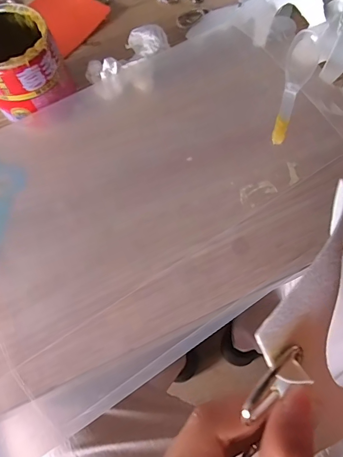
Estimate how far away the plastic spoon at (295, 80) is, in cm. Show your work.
Opposite edges: (308, 29), (279, 144)
True span across the line of sight: about 9.2 cm
Span in the image = sqrt((308 - 279)^2 + (144 - 29)^2) = 119 px
Focal length: about 370 px
Distance = focal length * true span / span in the image = 370 * 9.2 / 119 = 28.6 cm
